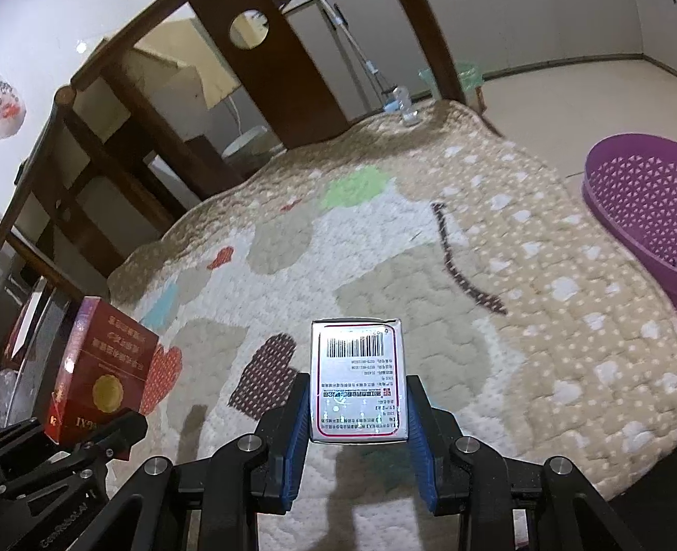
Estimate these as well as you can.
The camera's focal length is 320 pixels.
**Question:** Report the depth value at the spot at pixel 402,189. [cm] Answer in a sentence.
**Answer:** From the viewpoint of this photo, the spot at pixel 402,189 is 28.8 cm away.

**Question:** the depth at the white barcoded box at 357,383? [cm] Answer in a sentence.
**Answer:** The white barcoded box at 357,383 appears at a camera distance of 10.7 cm.

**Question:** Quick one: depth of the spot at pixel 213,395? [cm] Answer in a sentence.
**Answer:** The spot at pixel 213,395 is at a depth of 24.0 cm.

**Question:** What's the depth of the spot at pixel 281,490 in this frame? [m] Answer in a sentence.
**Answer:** Seen from the camera, the spot at pixel 281,490 lies at a depth of 0.059 m.

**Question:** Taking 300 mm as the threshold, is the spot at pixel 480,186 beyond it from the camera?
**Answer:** no

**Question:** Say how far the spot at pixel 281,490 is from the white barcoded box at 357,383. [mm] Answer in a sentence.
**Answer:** The Euclidean distance from the spot at pixel 281,490 to the white barcoded box at 357,383 measures 53 mm.

